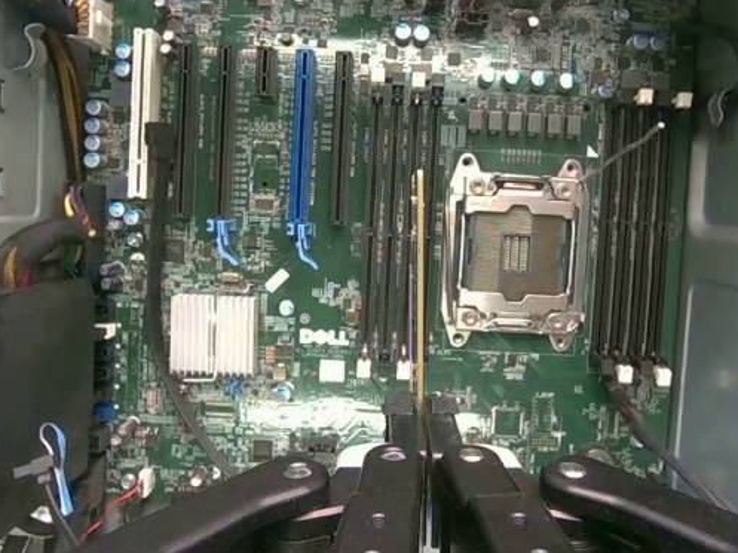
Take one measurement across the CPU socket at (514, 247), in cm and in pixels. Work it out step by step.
Actual size ≈ 8.4 cm
Opposite edges: (510, 332), (518, 175)
Size in pixels = √((518 − 510)² + (332 − 175)²) = 157 px
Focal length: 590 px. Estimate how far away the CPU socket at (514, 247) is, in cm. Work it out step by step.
Depth = focal length × actual size / size in pixels = 590 × 8.4 / 157 = 31.6 cm
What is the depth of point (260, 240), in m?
0.313
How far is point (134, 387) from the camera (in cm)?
31.6
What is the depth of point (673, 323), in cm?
31.8
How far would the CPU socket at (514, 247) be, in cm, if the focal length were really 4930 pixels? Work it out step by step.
Depth = focal length × actual size / size in pixels = 4930 × 8.4 / 157 = 263.8 cm
